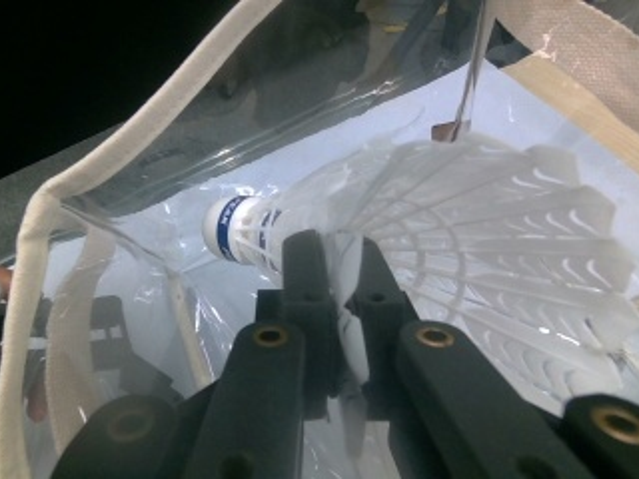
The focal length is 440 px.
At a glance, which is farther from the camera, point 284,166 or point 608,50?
point 284,166

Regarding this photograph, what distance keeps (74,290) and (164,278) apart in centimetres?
16.8

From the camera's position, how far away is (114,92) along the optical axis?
1089 millimetres

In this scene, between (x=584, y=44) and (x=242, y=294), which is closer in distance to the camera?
(x=584, y=44)

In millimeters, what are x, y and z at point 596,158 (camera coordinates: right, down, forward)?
(217, -64, 357)

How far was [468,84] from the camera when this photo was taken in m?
0.289

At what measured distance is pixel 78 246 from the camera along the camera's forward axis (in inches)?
6.14

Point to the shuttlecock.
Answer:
(484, 230)

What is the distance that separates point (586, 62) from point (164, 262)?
286 millimetres

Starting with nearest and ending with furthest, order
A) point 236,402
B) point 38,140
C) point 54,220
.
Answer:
point 236,402, point 54,220, point 38,140

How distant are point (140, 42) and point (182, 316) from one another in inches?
37.78

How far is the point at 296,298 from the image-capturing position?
0.082m

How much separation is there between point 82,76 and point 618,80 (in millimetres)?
1134

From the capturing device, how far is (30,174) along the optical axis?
46.75 inches

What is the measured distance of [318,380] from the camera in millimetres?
78

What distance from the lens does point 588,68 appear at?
0.188 metres

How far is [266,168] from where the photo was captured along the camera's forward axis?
1.247ft

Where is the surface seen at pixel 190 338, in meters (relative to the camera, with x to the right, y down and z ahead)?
(-0.087, 0.067, 0.288)
